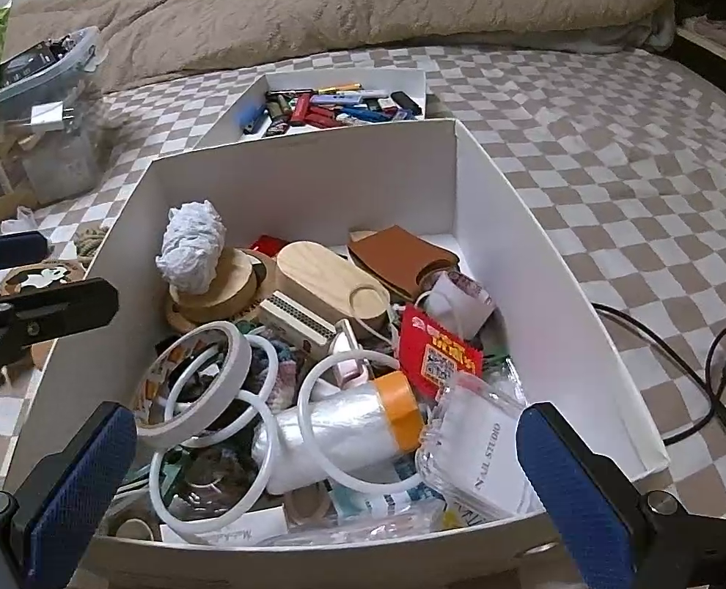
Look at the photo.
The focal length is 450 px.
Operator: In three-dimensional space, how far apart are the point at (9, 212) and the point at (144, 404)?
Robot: Looks like 51.2 centimetres.
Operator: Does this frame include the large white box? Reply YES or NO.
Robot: YES
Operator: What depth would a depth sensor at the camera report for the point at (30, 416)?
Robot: I'd say 15.8 centimetres.
